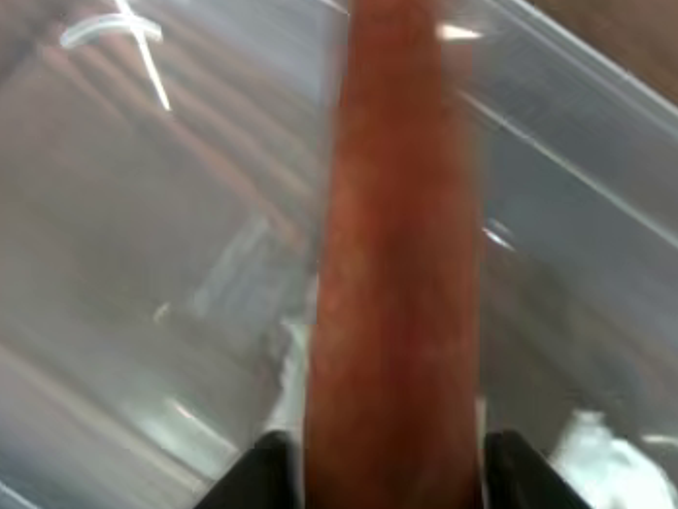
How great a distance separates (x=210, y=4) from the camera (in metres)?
0.21

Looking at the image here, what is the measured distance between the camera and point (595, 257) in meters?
0.21

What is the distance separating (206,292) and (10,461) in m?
0.07

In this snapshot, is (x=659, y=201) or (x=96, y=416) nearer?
(x=96, y=416)

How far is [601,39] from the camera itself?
227 mm

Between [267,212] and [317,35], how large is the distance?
2.54 inches

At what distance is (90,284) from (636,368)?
7.02 inches

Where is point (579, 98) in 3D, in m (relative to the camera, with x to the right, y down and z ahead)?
(0.088, -0.057, 0.222)

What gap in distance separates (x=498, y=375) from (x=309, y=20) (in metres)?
0.14

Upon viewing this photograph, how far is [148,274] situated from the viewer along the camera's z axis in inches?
7.81

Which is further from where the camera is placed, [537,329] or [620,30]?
[620,30]

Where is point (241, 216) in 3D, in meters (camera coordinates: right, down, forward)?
(-0.030, -0.012, 0.204)

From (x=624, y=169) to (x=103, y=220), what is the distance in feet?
0.58

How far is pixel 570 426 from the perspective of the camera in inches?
7.98

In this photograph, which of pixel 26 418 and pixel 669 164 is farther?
pixel 669 164

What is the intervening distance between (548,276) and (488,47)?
85 millimetres

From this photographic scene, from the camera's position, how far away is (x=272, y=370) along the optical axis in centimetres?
19.7

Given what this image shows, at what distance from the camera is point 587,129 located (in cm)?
22.0

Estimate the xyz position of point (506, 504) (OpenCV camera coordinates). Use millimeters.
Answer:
(21, 31, 77)

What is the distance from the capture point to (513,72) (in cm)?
22.1

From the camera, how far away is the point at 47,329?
19.4 centimetres
